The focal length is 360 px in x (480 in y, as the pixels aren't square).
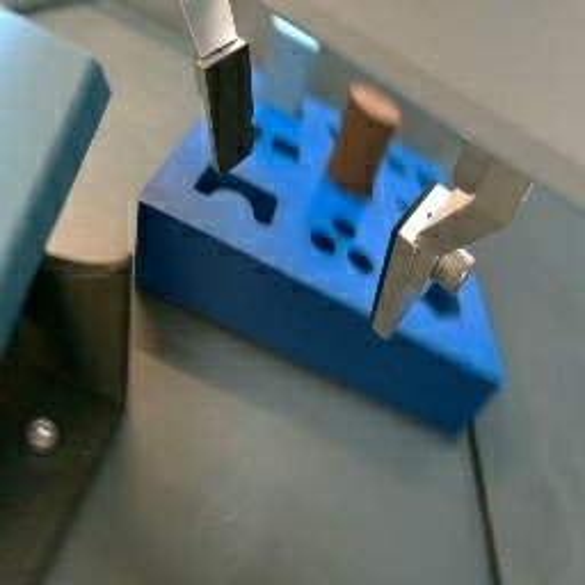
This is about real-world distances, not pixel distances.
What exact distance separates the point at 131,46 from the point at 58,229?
0.277m

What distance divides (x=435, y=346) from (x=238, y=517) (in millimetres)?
130

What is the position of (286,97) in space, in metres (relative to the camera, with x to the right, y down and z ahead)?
(0.001, -0.134, 0.325)

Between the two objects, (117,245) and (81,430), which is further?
(117,245)

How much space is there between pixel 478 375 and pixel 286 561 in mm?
136

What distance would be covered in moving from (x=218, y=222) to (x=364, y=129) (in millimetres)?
122

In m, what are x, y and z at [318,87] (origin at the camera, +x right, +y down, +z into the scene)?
(0.046, -0.213, 0.493)

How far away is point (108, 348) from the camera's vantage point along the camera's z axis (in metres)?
0.156

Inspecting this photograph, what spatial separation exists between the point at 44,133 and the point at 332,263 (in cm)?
15.2

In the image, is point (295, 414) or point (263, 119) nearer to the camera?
point (295, 414)

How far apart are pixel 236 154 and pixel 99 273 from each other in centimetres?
6.5

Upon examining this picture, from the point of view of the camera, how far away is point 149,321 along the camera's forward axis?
216 millimetres

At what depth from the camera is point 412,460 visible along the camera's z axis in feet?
0.726

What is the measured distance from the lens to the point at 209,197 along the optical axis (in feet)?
0.718

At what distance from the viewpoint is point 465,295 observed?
25.3 cm

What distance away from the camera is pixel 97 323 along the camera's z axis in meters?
0.149

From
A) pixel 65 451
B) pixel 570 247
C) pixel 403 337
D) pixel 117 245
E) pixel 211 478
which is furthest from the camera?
pixel 570 247

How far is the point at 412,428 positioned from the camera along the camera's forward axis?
0.775 ft

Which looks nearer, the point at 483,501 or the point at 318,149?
the point at 483,501

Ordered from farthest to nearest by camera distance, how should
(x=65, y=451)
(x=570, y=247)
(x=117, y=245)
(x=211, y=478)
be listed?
(x=570, y=247)
(x=117, y=245)
(x=211, y=478)
(x=65, y=451)

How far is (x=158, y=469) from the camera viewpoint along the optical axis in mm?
170

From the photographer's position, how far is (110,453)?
0.167 metres

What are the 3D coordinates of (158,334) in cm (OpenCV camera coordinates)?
(-7.6, 1.9, 21.3)
